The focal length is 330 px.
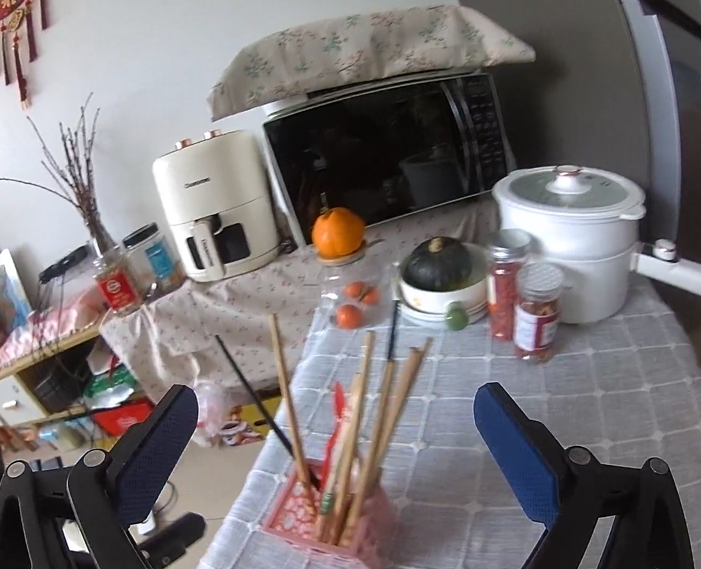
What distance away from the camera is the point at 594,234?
1.033 ft

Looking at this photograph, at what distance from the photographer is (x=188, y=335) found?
653 millimetres

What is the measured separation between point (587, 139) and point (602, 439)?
57.9 centimetres

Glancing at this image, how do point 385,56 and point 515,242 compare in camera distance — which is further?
point 385,56

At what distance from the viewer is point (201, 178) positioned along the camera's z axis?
1.846 ft

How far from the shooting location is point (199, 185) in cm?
56.7

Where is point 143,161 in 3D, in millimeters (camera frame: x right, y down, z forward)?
(-566, -346, 742)

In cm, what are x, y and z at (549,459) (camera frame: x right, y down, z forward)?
(5.1, 4.4, 6.5)

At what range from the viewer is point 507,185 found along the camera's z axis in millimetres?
439

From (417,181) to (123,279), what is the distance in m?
0.650

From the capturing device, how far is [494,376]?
0.382m

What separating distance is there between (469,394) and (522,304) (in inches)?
4.95

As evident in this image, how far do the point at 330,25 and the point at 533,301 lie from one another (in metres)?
0.514

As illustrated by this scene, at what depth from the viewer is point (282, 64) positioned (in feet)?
1.428

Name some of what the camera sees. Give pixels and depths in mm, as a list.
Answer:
- white cooker (573,240): 333 mm
- holder (335,527): 209 mm

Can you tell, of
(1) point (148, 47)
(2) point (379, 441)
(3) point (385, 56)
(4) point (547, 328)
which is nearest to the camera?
(2) point (379, 441)

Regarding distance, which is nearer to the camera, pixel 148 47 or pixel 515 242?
pixel 515 242

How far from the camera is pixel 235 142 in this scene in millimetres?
578
